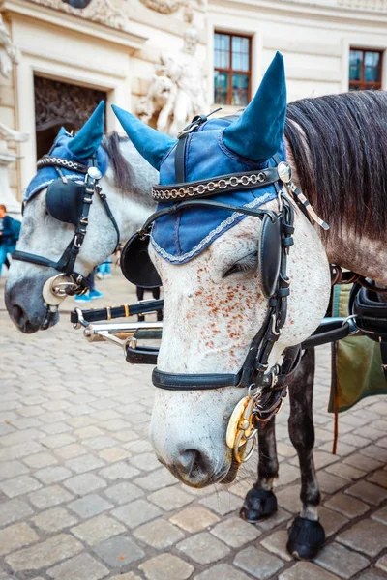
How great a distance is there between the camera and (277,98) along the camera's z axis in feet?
3.49

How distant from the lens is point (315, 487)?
2186 mm

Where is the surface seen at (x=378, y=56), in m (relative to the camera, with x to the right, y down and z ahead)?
(6.98, -8.80, 17.84)

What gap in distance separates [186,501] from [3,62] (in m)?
9.83

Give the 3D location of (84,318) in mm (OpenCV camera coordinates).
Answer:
(-600, 157, 2611)

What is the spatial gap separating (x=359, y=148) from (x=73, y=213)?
5.28ft

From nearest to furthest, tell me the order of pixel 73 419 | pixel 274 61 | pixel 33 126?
1. pixel 274 61
2. pixel 73 419
3. pixel 33 126

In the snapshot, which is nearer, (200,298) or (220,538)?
(200,298)

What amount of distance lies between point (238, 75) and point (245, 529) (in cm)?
1654

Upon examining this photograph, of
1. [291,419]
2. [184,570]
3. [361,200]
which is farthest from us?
[291,419]

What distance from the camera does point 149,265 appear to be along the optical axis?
164 centimetres

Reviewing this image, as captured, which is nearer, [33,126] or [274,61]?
[274,61]

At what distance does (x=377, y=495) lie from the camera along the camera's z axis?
252 cm

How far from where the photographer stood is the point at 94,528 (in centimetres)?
221

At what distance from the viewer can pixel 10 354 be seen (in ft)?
17.2

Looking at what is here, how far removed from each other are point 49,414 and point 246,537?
78.6 inches

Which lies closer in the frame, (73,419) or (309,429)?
(309,429)

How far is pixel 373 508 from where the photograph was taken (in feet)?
7.82

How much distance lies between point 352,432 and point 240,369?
2.54 meters

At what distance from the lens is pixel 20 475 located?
2.70 metres

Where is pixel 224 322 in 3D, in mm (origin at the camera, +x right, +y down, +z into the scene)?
(75, 78, 1134)

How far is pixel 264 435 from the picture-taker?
7.86 feet

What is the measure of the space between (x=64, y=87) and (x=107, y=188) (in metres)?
9.76
